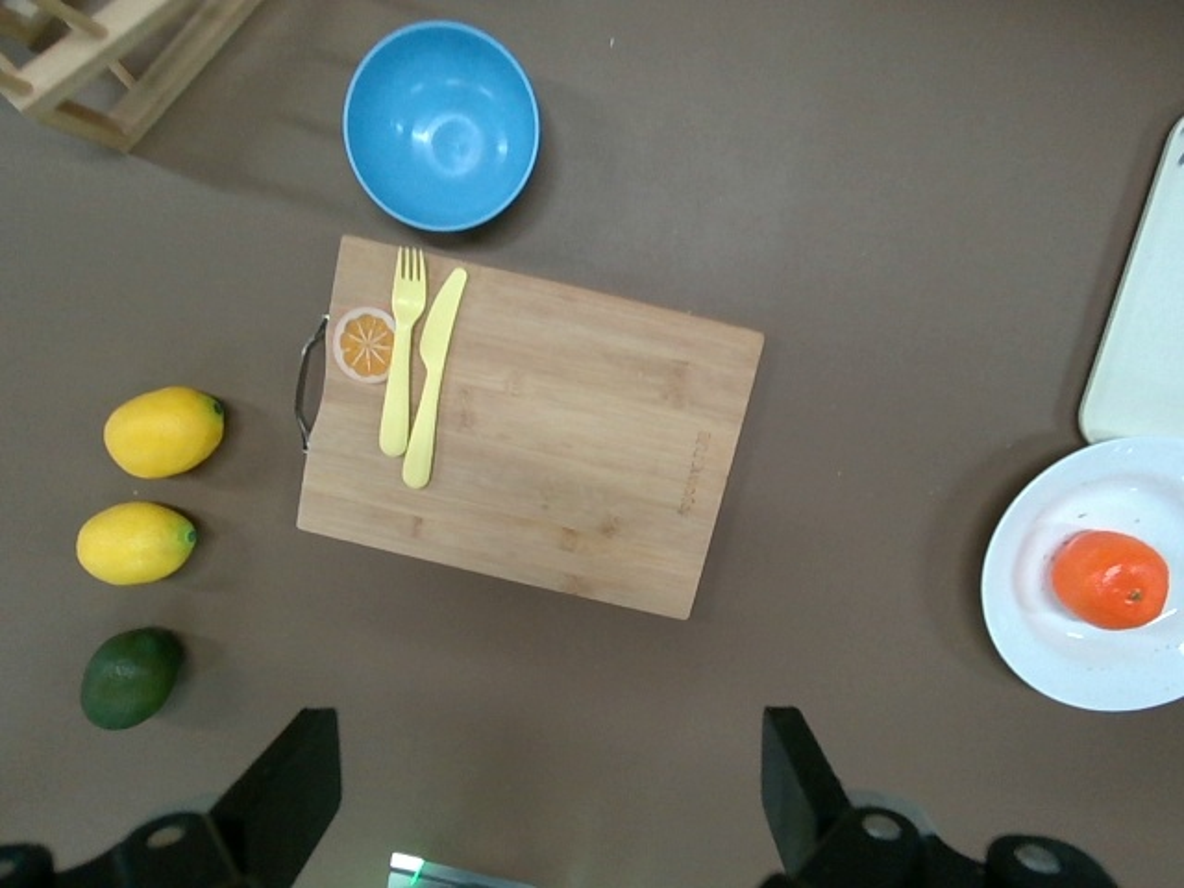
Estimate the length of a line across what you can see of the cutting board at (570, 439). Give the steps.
True size ~ 32.0 cm
Opposite edges: (325, 381), (726, 477)
Size in the image = sqrt((726 - 325)**2 + (477 - 381)**2) = 412 px
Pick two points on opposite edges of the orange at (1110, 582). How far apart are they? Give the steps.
True size ~ 7.3 cm
Opposite edges: (1110, 531), (1110, 628)
Size in the image = 628 - 531 = 97 px
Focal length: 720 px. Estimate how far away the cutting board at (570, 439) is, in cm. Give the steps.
Distance from the camera = focal length * true size / size in the image = 720 * 32.0 / 412 = 55.9 cm
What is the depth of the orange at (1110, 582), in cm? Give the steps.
Distance from the camera = focal length * true size / size in the image = 720 * 7.3 / 97 = 54.2 cm
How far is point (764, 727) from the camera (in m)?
0.143
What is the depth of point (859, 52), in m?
0.514
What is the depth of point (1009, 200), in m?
0.529
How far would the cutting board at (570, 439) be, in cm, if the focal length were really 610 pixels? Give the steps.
Distance from the camera = focal length * true size / size in the image = 610 * 32.0 / 412 = 47.4 cm
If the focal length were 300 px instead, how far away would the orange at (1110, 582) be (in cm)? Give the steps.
Distance from the camera = focal length * true size / size in the image = 300 * 7.3 / 97 = 22.6 cm
